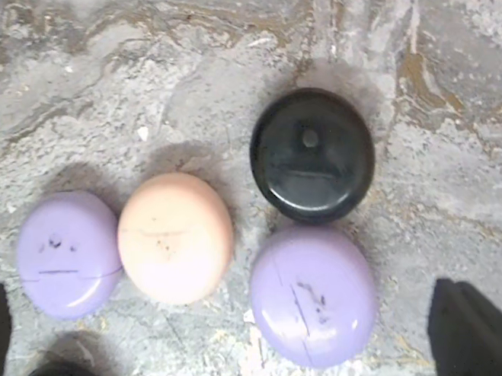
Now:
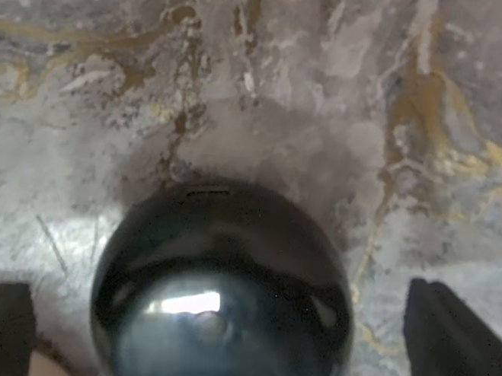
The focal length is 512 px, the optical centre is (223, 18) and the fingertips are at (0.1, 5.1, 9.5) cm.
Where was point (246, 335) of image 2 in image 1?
[327, 147]
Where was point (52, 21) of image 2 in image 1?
[249, 13]
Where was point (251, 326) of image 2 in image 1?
[329, 143]
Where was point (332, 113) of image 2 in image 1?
[371, 69]
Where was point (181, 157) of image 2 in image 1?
[298, 84]
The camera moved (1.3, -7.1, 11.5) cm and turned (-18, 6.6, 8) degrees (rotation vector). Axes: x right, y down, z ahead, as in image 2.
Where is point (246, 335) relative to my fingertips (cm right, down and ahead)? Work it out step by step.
Same point in image 1: (327, 147)
Lens distortion: small
Corrected for the turn = (327, 147) rotated by (18, -6.6, -8) degrees = (270, -28)
Parallax in y = -28 - 335 = -363 px
Pixels from centre = -28 - 18 = -46 px
Depth = (focal length · move down - pixels from centre · move ahead) / parallax = (512 · (-7.1) - (-46) · 11.5) / (-363) = (-3635.2 - (-529)) / (-363) = -3106.2 / (-363) = 8.6 cm
Right of the camera ≈ 0.4 cm
Down from the camera ≈ 5.0 cm
Offset = (right, down, depth) - fingertips = (0.4, 5.0, 8.6) - (0.1, 5.1, 9.5) = (0.3, -0.1, -0.9) cm
Would the fingertips close on that exact spot? yes
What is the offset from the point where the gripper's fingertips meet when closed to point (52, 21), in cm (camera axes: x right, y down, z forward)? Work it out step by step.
Same point in image 1: (249, 13)
Lens distortion: small
Corrected for the turn = (249, 13) rotated by (18, -6.6, -8) degrees = (177, -153)
Parallax in y = -153 - 21 = -174 px
Pixels from centre = -153 - 18 = -171 px
Depth = (focal length · move down - pixels from centre · move ahead) / parallax = (512 · (-7.1) - (-171) · 11.5) / (-174) = (-3635.2 - (-1966.5)) / (-174) = -1668.7 / (-174) = 9.6 cm
Right of the camera = (x - centre x) · depth / focal length = (52 - 223) · 9.6 / 512 = -3.2 cm
Down from the camera = (y - centre y) · depth / focal length = (21 - 18) · 9.6 / 512 = 0.1 cm
Offset = (right, down, depth) - fingertips = (-3.2, 0.1, 9.6) - (0.1, 5.1, 9.5) = (-3.3, -5.0, 0.1) cm
Would the fingertips close on that exact spot? no
